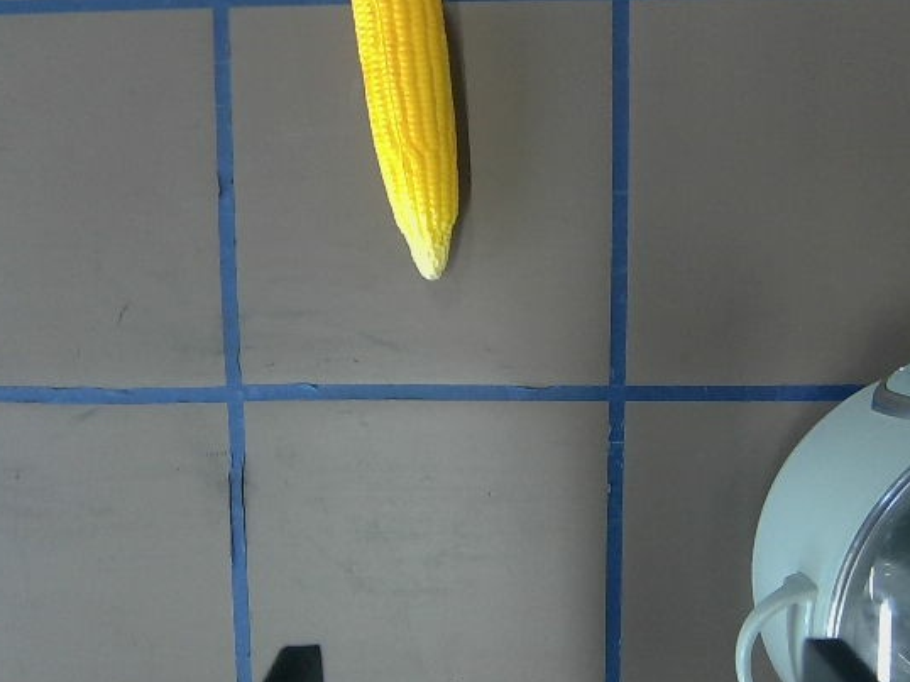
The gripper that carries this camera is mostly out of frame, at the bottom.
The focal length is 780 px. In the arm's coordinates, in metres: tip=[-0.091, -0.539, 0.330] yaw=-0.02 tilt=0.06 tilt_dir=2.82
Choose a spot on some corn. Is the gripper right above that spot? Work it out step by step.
Corn: at (408, 114)
Going straight down, the gripper lands at: (544, 423)
Offset right in the picture ≈ -0.076 m
Offset up in the picture ≈ 0.179 m
Picture right, in the arm's axes = (cos(yaw), sin(yaw)) = (cos(-0.02), sin(-0.02)) = (1.000, -0.020)
Picture up, in the arm's axes = (-sin(yaw), cos(yaw)) = (0.020, 1.000)
Move = offset right × picture right + offset up × picture up = -0.076 × (1.000, -0.020) + 0.179 × (0.020, 1.000) = (-0.072, 0.181) m
Goal = tip + move = (-0.091, -0.539) + (-0.072, 0.181) = (-0.163, -0.358) m
Length of the move = √((-0.072)² + 0.181²) = 0.195 m
Lined up (within 0.02 m)? 0.195 ≥ 0.02, so no
